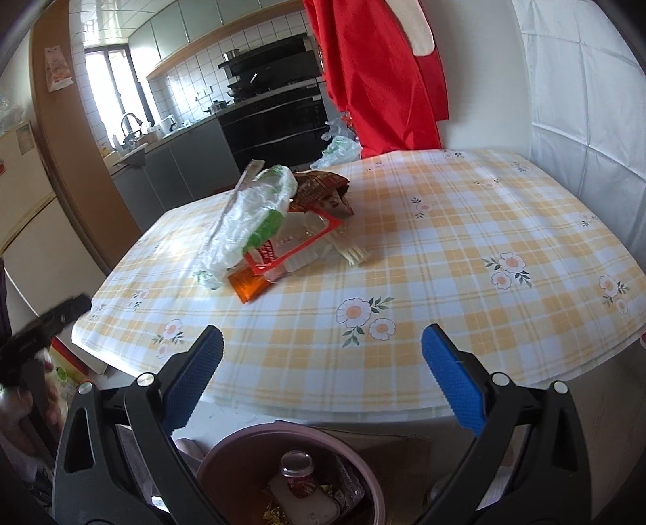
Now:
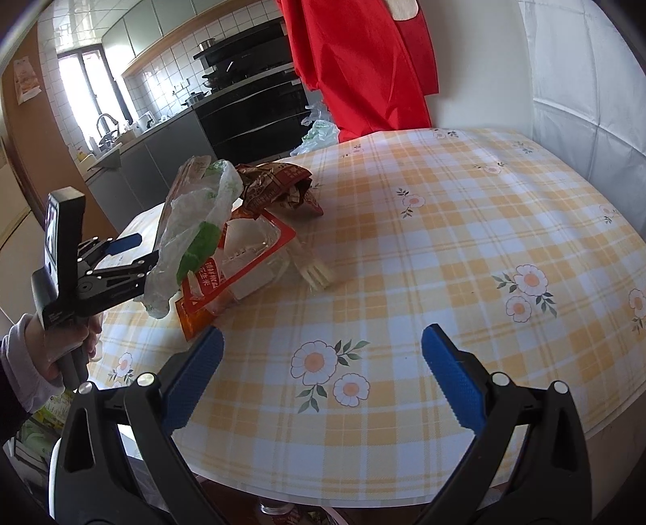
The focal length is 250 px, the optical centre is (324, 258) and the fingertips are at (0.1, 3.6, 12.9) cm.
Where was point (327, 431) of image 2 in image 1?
[365, 357]
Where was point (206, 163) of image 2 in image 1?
[259, 166]
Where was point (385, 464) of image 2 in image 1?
[410, 380]
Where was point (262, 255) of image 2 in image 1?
[312, 238]
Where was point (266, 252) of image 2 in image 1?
[315, 236]
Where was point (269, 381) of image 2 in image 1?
[319, 327]
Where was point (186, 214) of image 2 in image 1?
[254, 203]
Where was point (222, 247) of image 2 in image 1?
[275, 233]
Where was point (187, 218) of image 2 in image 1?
[255, 206]
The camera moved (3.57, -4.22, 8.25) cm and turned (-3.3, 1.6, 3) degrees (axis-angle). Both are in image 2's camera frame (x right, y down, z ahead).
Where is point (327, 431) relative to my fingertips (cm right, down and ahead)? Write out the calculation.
In image 1: (365, 357)
Lens distortion: too large to triangulate
Depth by eye ~ 14.5 cm
Right of the camera ~ 0.2 cm
Down from the camera ~ 12.1 cm
Offset = (right, down, depth) - fingertips = (0.2, 12.1, 14.5) - (0.1, 3.6, 12.9) = (0.1, 8.5, 1.6) cm
Between the fingers? no
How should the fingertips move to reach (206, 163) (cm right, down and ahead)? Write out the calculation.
In image 1: (259, 166)
Lens distortion: too large to triangulate
Depth by eye ~ 22.4 cm
Right of the camera ~ -12.2 cm
Down from the camera ~ -9.9 cm
Offset = (right, down, depth) - fingertips = (-12.2, -9.9, 22.4) - (0.1, 3.6, 12.9) = (-12.3, -13.5, 9.5) cm
Between the fingers? no
